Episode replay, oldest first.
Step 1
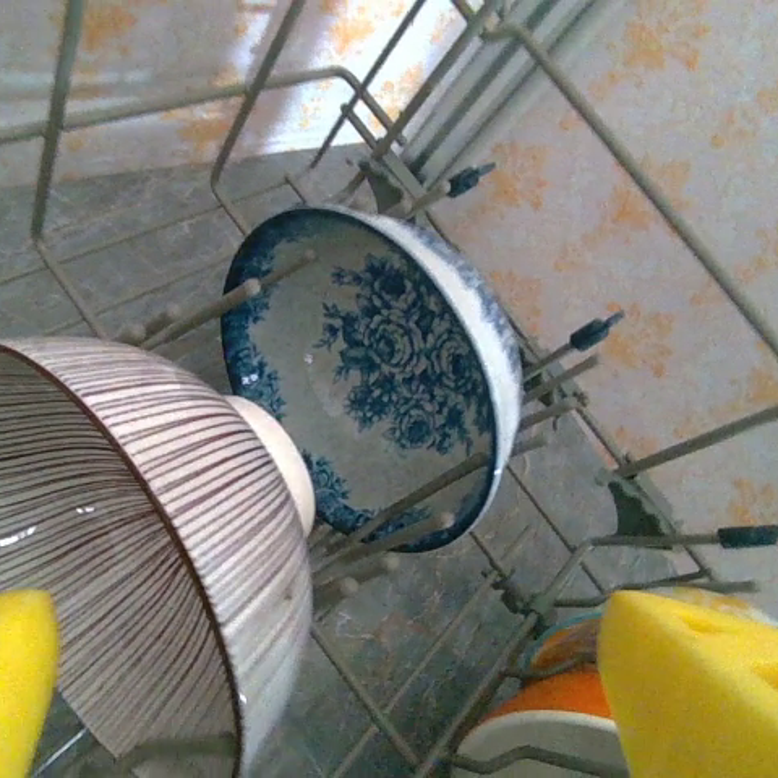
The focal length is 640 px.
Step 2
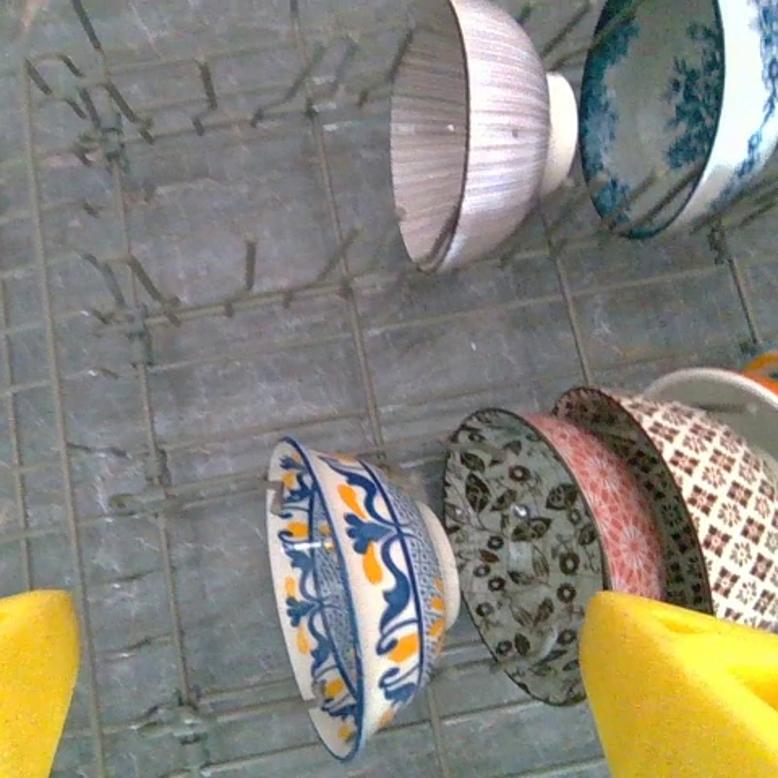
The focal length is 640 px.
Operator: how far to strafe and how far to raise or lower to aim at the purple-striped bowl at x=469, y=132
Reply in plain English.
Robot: Just 0.048 meters right and 0.055 meters up.
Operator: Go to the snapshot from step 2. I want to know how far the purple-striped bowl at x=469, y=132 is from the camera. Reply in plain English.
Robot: About 0.218 meters.
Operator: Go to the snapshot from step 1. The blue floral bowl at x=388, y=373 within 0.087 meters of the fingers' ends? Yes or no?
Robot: no
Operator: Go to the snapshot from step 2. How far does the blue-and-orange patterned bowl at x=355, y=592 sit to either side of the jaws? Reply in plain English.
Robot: Best guess: 0.008 meters right.
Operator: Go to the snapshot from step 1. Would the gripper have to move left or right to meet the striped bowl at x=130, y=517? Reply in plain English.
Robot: That's left.
